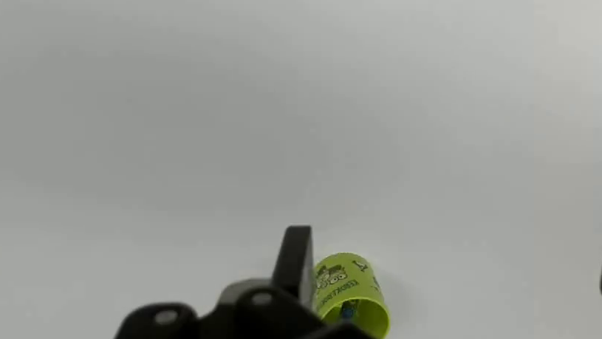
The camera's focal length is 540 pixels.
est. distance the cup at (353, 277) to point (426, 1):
32 centimetres
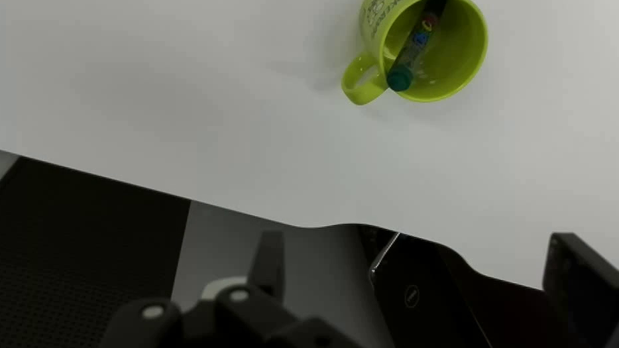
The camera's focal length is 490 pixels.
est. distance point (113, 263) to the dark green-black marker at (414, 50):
63 centimetres
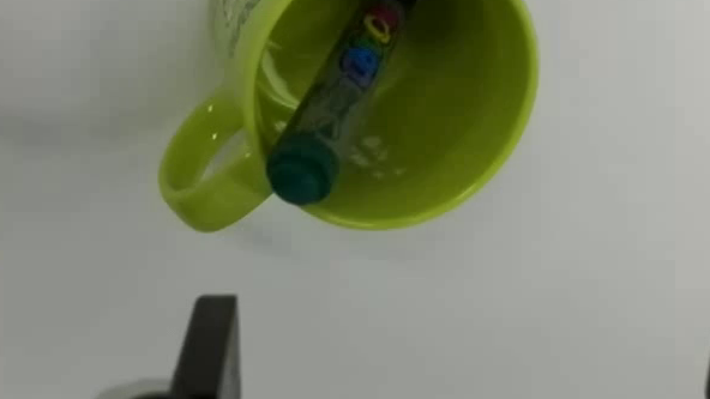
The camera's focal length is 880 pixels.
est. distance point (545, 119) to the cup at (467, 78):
11 centimetres
